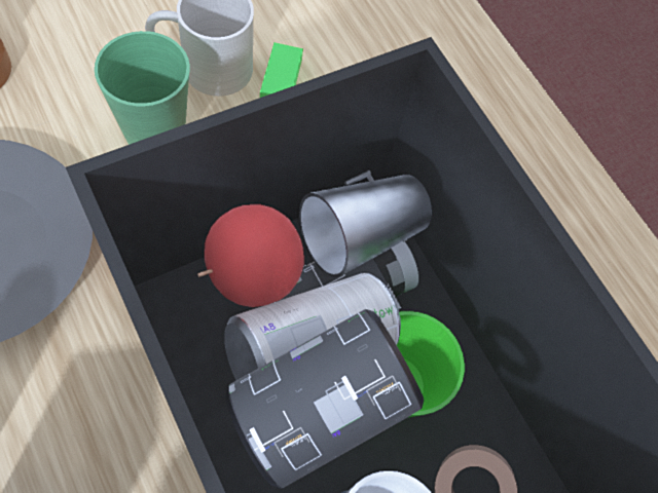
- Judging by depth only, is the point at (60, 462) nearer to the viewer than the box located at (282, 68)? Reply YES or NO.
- YES
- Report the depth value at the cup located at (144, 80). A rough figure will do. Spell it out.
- seven hundred thirty-four millimetres
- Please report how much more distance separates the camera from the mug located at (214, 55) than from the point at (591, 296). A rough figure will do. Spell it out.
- two hundred thirty-three millimetres
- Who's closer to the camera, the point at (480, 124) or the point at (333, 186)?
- the point at (480, 124)
